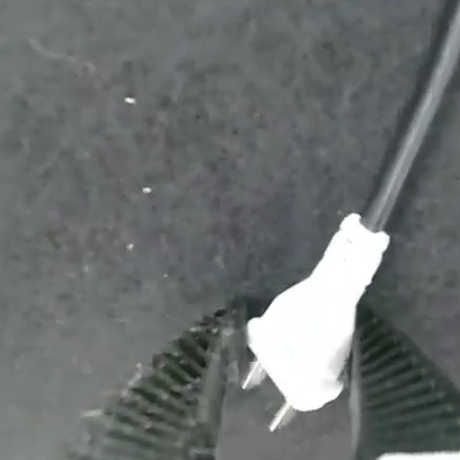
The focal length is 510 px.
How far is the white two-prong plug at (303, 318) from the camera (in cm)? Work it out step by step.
Real span: about 2.0 cm
Edges: (269, 307), (353, 334)
Span in the image = sqrt((353 - 269)^2 + (334 - 307)^2) = 88 px
Depth = focal length * real span / span in the image = 510 * 2.0 / 88 = 11.6 cm
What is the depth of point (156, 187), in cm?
10.8
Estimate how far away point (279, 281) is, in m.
0.12
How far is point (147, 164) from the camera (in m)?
0.10
